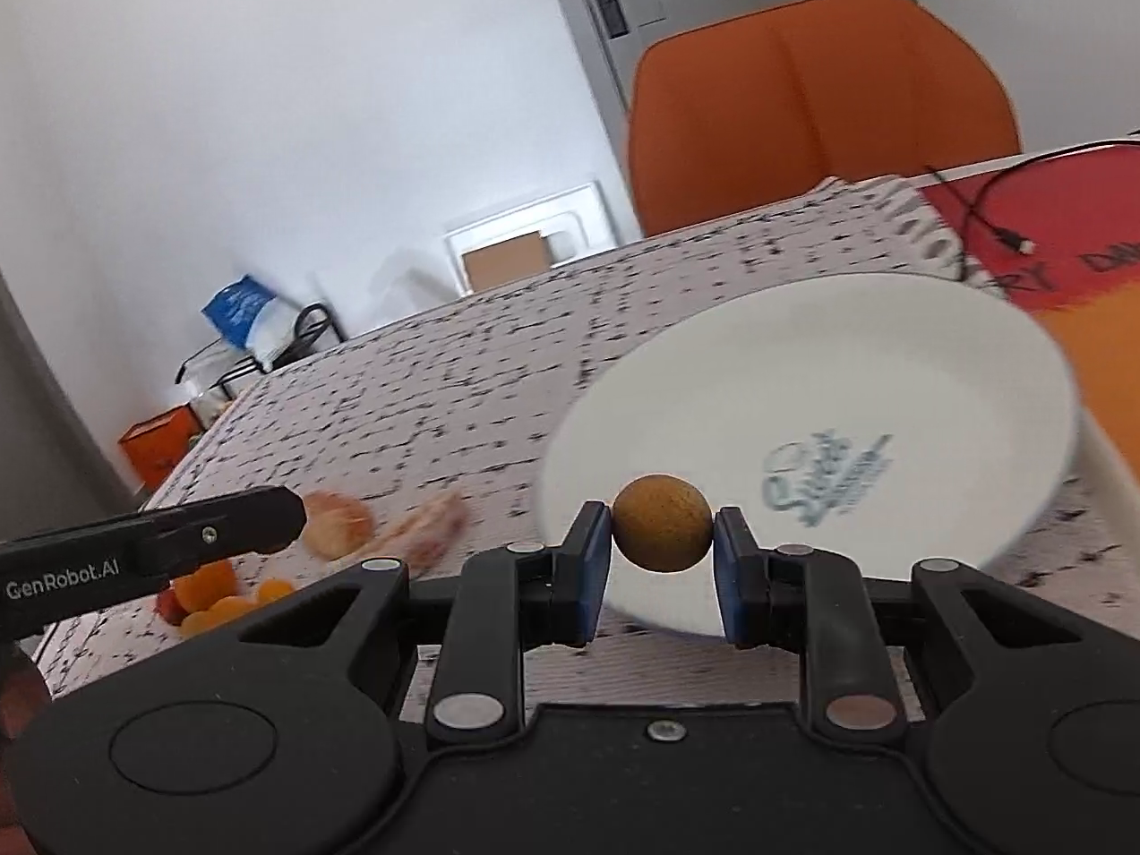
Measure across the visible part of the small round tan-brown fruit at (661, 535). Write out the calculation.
Real span ≈ 1.9 cm
Edges: (661, 474), (661, 571)
Span in pixels = 571 - 474 = 97 px
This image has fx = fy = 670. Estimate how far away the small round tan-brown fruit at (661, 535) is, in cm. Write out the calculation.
Depth = focal length × real span / span in pixels = 670 × 1.9 / 97 = 13.1 cm
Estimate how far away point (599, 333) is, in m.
0.433
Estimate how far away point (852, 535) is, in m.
0.224
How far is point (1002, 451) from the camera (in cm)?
21.4
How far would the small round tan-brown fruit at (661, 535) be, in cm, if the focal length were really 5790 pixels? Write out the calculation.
Depth = focal length × real span / span in pixels = 5790 × 1.9 / 97 = 113.4 cm
